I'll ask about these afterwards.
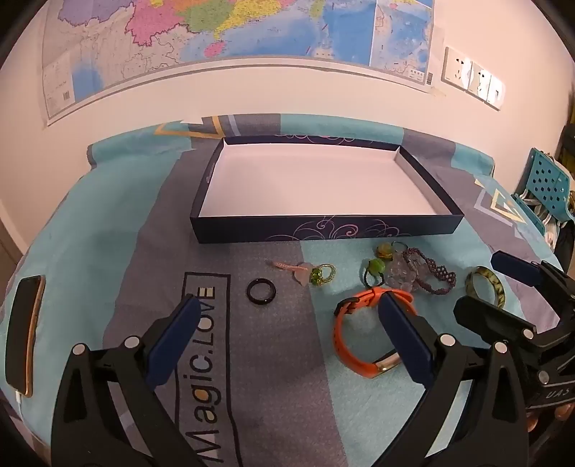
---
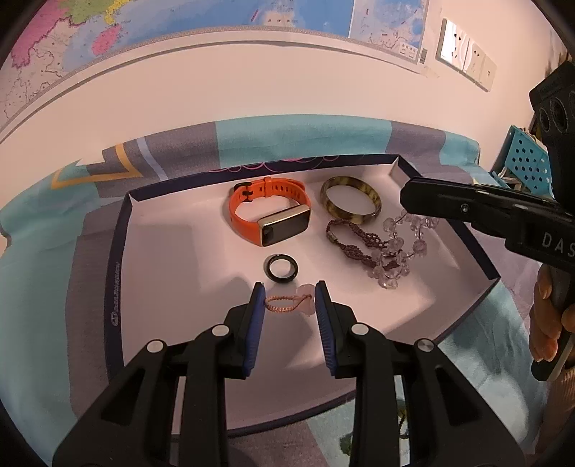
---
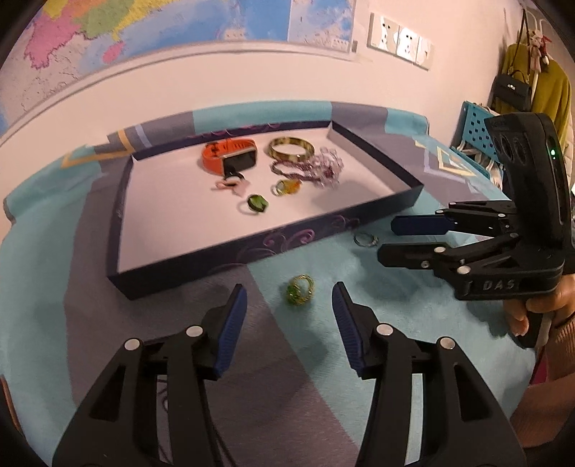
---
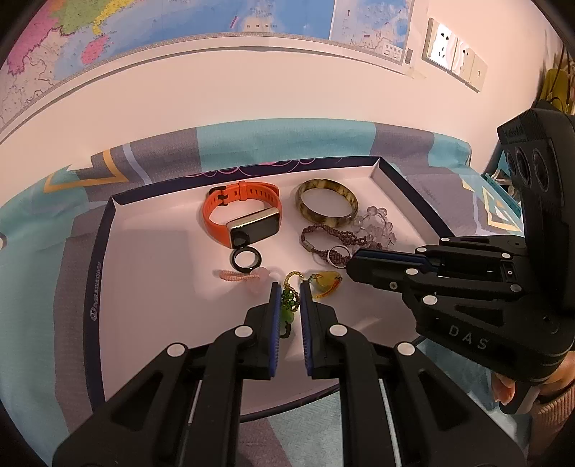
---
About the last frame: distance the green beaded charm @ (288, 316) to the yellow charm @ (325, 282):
3.6 centimeters
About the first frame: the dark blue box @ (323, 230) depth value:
19.7 centimeters
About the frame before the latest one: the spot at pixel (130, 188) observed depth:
18.7 centimeters
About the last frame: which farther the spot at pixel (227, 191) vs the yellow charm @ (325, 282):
the spot at pixel (227, 191)
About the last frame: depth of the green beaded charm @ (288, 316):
13.0 centimeters
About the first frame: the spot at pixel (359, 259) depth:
19.3 centimeters
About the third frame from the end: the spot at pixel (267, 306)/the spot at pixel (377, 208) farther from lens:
the spot at pixel (377, 208)
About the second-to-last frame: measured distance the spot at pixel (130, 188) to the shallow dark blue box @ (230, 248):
15.1 centimeters
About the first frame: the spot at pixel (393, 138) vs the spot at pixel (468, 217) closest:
the spot at pixel (468, 217)
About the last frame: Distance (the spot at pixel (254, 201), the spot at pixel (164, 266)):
10.1 centimeters
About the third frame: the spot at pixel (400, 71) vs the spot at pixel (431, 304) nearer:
the spot at pixel (431, 304)
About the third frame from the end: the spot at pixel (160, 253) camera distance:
15.1 centimeters
